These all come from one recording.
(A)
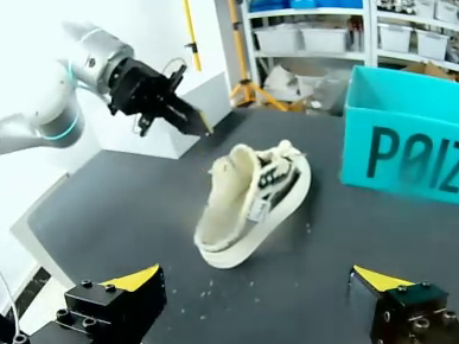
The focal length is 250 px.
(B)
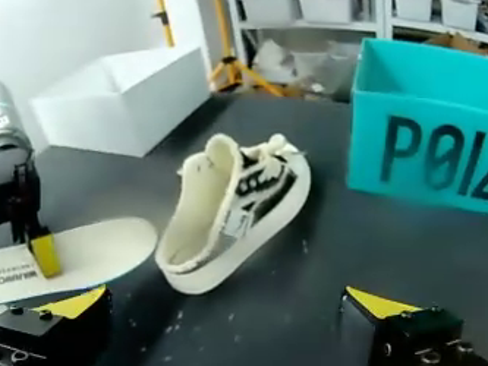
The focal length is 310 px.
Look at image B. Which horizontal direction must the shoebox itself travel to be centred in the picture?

right

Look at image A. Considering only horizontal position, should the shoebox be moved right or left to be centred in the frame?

left

